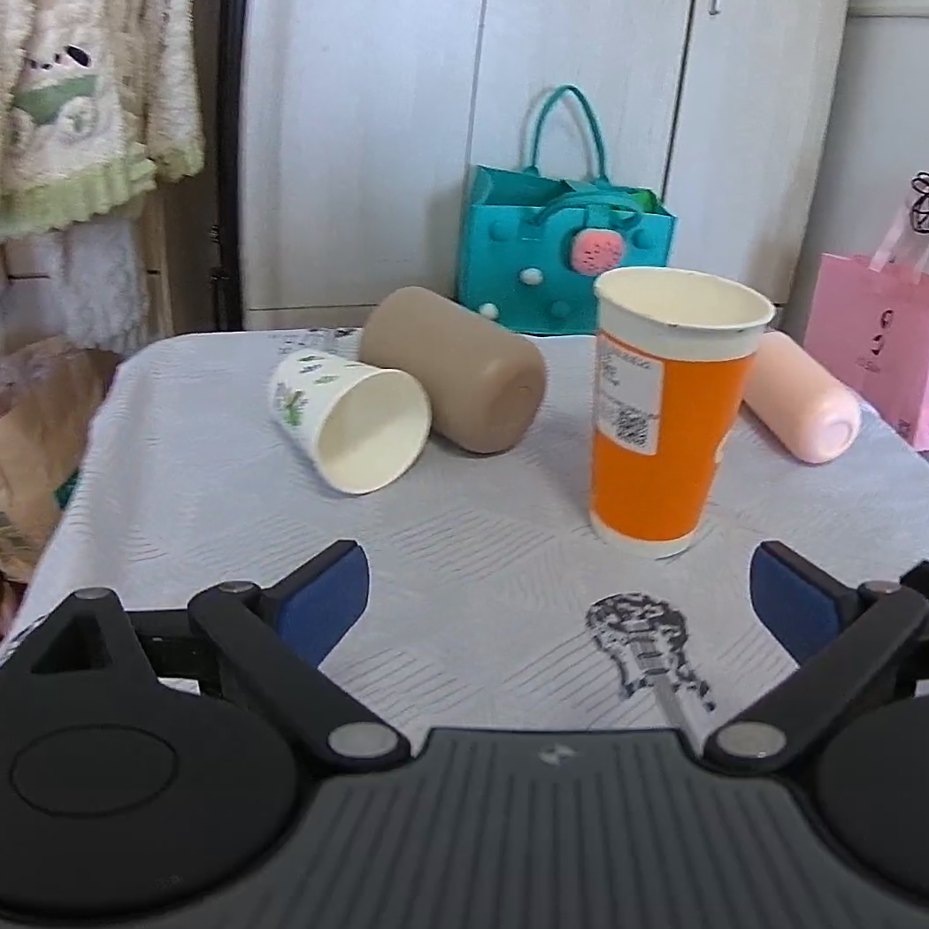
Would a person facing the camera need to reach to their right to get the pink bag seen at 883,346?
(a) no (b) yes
(a)

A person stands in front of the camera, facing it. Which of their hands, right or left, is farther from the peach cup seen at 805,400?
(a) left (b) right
(b)

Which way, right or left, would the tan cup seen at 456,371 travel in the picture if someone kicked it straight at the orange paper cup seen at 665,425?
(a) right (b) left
(a)

